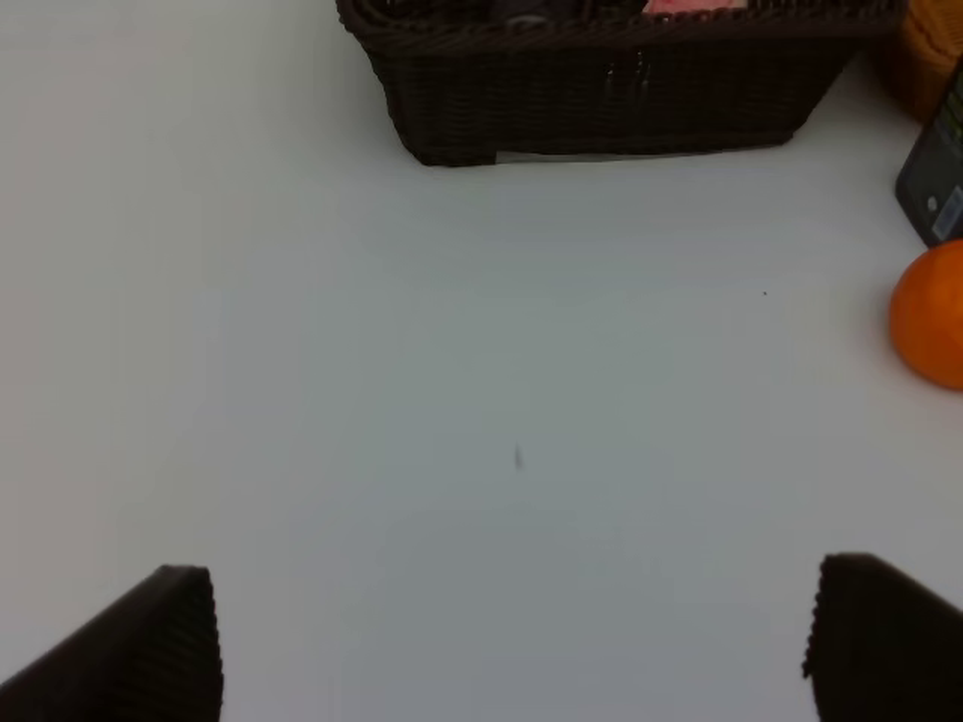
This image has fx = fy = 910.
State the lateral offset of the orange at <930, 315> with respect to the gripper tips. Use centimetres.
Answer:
right 21.1 cm
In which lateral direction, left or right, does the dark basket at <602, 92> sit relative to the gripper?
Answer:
right
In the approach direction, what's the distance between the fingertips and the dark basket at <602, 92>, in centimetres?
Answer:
approximately 41.6 cm
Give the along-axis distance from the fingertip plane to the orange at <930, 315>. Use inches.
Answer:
approximately 12.4 in
